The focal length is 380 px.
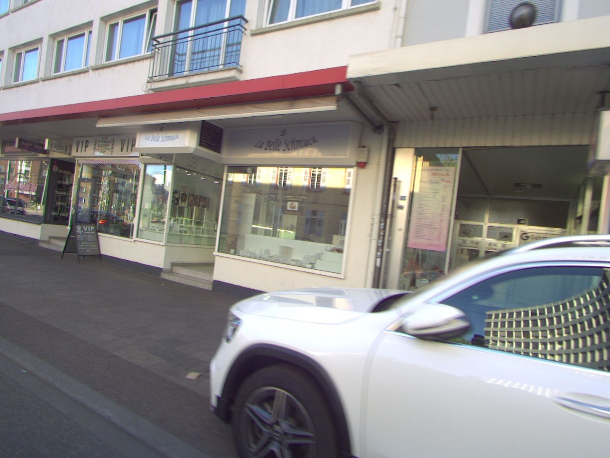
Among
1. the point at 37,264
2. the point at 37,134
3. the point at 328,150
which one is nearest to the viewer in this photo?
the point at 328,150

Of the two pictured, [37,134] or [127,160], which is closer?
[127,160]

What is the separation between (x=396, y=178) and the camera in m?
6.19

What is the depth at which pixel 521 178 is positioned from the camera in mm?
7262

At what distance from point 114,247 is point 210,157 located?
14.3 feet

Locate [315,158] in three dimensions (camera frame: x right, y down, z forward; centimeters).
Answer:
(19, -121, 673)

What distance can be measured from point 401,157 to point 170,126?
4522 millimetres

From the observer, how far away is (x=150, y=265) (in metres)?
9.12

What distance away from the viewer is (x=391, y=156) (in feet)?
20.2

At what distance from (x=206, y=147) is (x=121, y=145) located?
3.87 m

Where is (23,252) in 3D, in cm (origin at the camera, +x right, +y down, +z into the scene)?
(-802, 64, 1051)

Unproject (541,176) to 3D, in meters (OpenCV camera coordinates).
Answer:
(4.27, -0.90, 6.93)

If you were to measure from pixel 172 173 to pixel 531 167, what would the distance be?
8213 mm

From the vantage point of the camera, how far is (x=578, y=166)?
601 centimetres

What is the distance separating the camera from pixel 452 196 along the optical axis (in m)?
5.80

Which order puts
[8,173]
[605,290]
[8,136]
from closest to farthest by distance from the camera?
[605,290] → [8,136] → [8,173]

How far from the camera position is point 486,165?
261 inches

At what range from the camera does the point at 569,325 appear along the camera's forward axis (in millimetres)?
2813

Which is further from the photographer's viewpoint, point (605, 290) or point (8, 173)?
point (8, 173)

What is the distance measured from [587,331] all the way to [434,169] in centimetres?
474

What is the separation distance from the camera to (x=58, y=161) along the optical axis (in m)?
12.2

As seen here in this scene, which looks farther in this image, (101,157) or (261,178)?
(101,157)

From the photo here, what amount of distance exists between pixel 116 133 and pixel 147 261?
332 cm
